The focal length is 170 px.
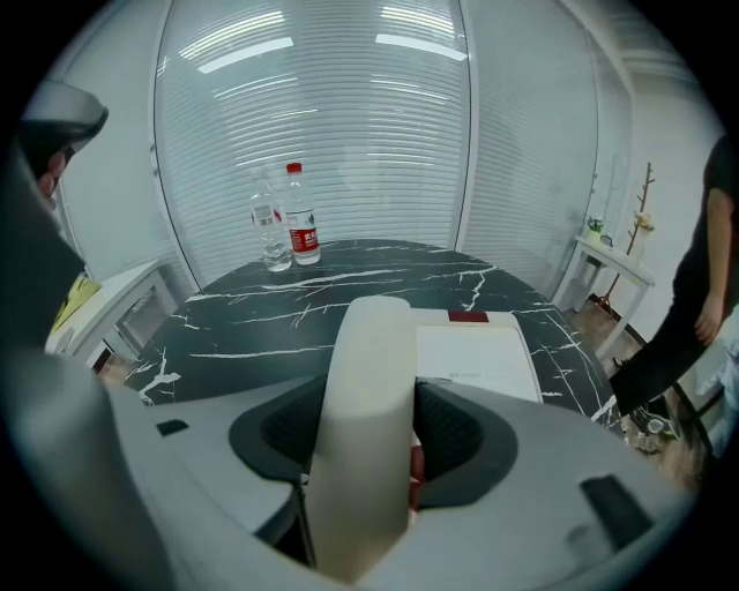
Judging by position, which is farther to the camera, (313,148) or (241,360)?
(313,148)

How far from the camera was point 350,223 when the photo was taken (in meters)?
0.560

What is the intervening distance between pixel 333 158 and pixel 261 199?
0.909 ft

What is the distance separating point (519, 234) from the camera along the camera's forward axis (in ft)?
2.137

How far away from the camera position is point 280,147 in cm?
39.0

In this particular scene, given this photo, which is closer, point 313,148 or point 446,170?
point 313,148

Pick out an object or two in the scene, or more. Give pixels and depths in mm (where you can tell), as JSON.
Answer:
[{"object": "handset", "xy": [363, 404]}, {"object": "bottles", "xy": [289, 230], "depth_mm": 359}]

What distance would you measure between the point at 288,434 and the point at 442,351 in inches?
4.42

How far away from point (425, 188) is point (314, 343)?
0.580m

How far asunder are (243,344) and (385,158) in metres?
0.587

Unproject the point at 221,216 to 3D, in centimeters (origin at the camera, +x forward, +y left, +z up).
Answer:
(46.2, 51.4, 25.8)

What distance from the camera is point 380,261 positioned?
0.409m

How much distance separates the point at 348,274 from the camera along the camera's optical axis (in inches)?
14.15

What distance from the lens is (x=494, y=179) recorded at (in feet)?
1.647

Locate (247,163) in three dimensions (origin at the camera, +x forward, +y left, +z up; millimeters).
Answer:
(394, 376, 393)

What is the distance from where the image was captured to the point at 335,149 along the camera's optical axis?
423mm

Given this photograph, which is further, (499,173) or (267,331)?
(499,173)

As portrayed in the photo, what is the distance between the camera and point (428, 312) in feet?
0.483
